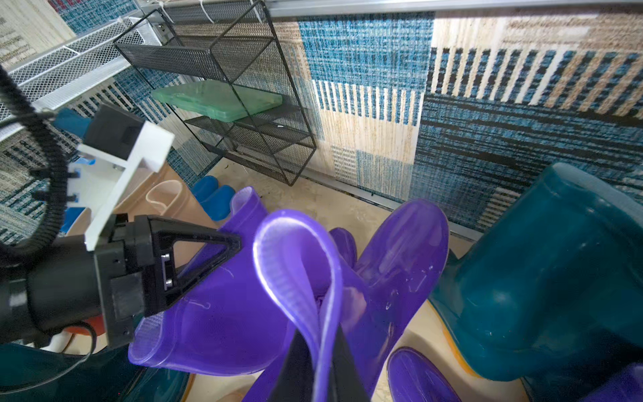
Which is closer to the camera if you compare the teal boot at (556, 278) and the spot at pixel (523, 125)?
Answer:
The teal boot at (556, 278)
Estimate how far from the lens the spot at pixel (273, 38) is. Use mm. A rough figure will do. Don't use digits.
Answer:
Three hundred seventy millimetres
What is the distance between the camera and the spot at pixel (114, 242) in mm? A rough figure will do. Don't use digits.
Answer:
One hundred fifty-one millimetres
How far into the scene is the spot at pixel (544, 243), counting from the camera in mm? A rough figure will do. Don't use digits.
Answer:
Two hundred twenty-seven millimetres
how far is the teal boot at (556, 278) from the spot at pixel (273, 38) in real life
Use mm. A rough figure will do. Don't use digits.
Answer:
Four hundred sixty-five millimetres
